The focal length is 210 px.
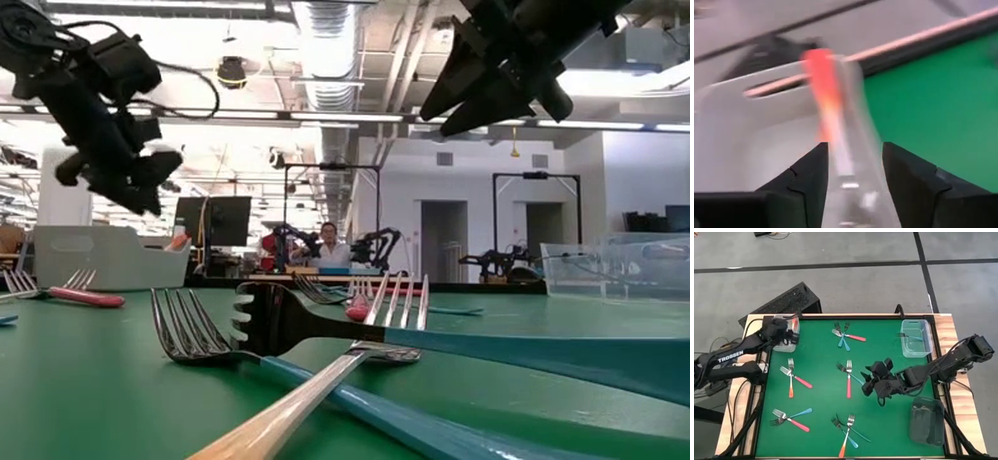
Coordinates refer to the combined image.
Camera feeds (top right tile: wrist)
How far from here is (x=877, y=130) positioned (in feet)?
0.773

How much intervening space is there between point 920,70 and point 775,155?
0.211m

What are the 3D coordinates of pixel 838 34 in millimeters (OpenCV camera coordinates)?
(-60, -630, 1628)

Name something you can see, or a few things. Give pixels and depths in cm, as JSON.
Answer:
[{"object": "orange-handled fork", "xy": [825, 95], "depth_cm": 17.8}]

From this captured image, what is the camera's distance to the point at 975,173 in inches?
8.13

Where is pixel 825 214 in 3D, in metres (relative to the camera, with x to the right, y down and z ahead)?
(-0.020, 0.096, 0.193)

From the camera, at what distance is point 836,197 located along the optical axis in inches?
7.88

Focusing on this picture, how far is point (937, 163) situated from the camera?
0.213 metres

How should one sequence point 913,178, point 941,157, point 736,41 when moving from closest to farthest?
point 913,178
point 941,157
point 736,41

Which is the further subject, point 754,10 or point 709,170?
point 754,10

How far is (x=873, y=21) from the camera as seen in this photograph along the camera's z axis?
60.19 inches

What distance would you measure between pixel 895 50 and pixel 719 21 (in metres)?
2.157

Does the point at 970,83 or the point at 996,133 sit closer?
the point at 996,133

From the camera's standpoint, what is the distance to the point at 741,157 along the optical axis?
21.6 centimetres

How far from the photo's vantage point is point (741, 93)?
18.3cm

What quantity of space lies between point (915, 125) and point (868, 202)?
0.331 ft

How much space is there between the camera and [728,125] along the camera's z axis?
0.196 meters

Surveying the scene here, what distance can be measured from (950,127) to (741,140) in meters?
0.232
